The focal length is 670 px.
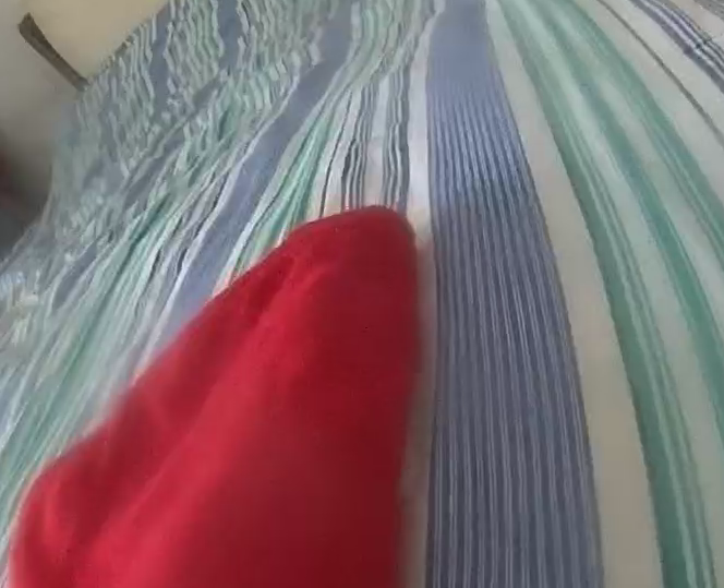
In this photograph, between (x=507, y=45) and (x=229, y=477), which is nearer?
(x=229, y=477)

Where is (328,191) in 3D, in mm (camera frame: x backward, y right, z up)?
(-392, -18, 61)

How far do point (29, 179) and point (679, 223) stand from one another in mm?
2331

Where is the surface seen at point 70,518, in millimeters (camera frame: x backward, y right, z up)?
(-248, -121, -90)

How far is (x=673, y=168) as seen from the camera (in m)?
0.214

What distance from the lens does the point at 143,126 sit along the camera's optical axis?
1.316 m

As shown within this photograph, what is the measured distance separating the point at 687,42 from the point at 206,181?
473 mm

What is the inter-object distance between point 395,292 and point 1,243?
210.3 centimetres

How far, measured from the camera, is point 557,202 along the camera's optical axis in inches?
9.47

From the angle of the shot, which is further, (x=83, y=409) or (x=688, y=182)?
(x=83, y=409)

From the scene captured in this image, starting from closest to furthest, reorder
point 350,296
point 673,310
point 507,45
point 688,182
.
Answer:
point 673,310
point 688,182
point 350,296
point 507,45

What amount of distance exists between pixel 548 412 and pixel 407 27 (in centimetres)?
59.7

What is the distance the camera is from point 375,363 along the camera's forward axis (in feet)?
0.721

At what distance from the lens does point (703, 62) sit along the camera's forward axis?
24.8 cm

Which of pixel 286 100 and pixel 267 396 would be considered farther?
pixel 286 100

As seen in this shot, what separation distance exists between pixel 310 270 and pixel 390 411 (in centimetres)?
7.4

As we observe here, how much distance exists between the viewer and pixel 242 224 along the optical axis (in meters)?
0.455

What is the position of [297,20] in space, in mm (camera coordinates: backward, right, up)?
(-1094, -95, 481)

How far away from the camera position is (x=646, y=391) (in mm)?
160

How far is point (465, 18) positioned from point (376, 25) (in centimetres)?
27.8

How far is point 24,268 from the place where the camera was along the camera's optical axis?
1.082 meters

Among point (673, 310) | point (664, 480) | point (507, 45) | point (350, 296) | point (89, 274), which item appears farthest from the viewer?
point (89, 274)

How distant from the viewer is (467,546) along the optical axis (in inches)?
6.34
